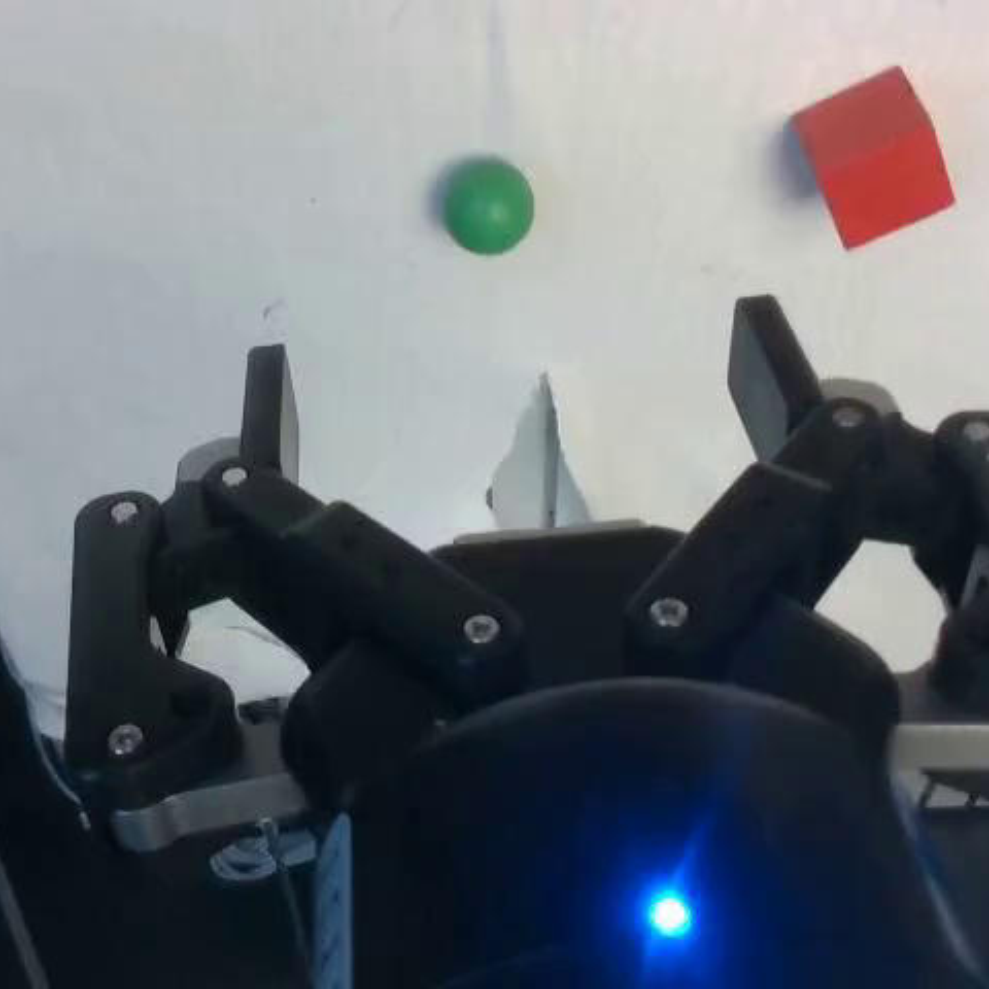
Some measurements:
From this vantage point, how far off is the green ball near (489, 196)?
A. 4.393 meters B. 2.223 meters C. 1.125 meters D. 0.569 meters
D.
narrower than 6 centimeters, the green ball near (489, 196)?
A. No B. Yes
B.
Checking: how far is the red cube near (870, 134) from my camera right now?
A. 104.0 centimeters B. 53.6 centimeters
B.
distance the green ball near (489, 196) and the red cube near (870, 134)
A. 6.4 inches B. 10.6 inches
A.
